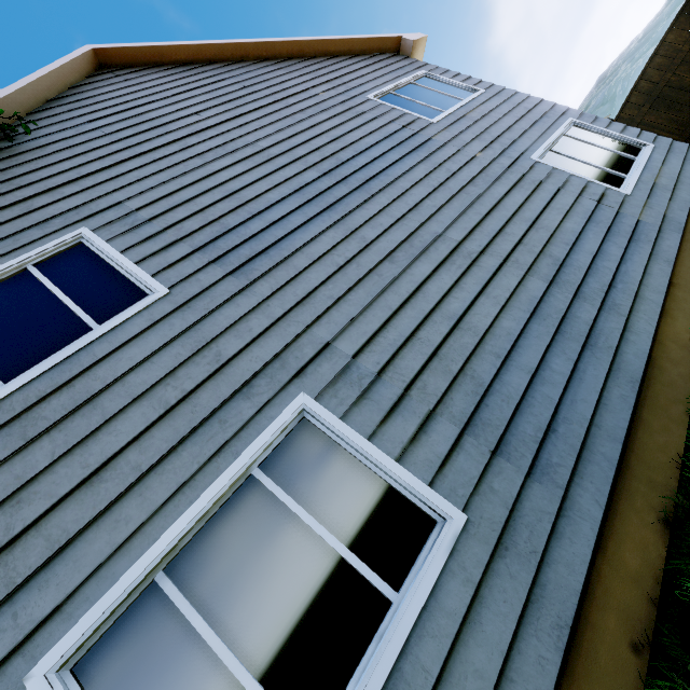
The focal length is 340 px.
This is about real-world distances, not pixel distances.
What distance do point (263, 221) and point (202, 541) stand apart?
10.1ft

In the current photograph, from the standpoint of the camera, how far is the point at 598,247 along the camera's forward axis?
13.0ft

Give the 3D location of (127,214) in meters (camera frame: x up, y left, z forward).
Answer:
(1.43, 2.36, 3.75)

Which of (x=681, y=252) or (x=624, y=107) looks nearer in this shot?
(x=681, y=252)

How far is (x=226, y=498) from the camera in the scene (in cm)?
220

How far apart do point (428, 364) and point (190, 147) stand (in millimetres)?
4374

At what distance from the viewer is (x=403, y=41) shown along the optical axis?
7.35 m

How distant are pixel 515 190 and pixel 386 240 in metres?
2.17

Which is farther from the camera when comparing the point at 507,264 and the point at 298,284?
the point at 507,264

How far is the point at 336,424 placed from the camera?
250cm

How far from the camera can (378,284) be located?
132 inches

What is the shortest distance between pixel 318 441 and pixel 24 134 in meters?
5.75

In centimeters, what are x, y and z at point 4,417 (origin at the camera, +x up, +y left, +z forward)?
(-50, 234, 238)

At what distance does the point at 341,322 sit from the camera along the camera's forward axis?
3.05 meters

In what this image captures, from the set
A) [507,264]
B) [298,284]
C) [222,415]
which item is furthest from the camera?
[507,264]

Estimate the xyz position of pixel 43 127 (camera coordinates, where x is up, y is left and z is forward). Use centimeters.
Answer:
(296, 411, 471)

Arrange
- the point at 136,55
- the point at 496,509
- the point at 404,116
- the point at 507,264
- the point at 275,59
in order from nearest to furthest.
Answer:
the point at 496,509
the point at 507,264
the point at 404,116
the point at 136,55
the point at 275,59

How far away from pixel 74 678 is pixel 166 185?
4349 mm

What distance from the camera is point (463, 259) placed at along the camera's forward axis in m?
3.67

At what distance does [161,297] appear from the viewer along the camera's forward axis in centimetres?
309

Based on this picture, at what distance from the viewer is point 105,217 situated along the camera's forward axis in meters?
3.69

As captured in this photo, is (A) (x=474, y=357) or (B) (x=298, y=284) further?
(B) (x=298, y=284)

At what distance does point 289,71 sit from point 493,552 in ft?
26.2
